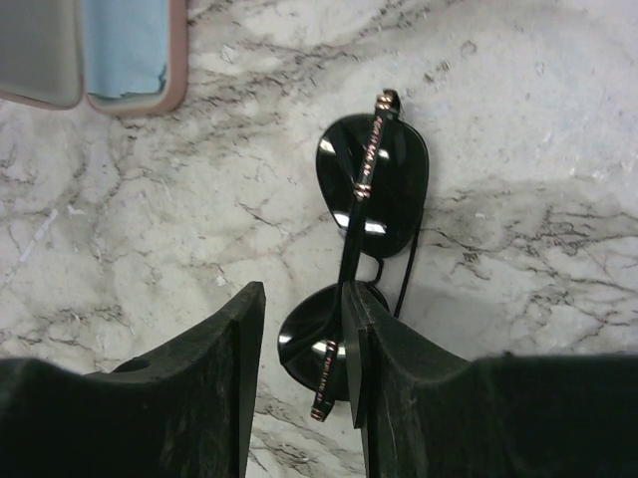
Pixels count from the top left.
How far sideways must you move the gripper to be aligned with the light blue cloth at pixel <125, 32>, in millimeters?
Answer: left: 108 mm
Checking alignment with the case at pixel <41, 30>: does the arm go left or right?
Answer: left
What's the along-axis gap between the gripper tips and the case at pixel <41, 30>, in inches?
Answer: around 5.5 in
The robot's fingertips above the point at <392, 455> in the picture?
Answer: yes
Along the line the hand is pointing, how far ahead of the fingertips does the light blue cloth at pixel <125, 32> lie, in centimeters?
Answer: around 16.6 cm
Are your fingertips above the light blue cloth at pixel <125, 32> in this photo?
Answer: no
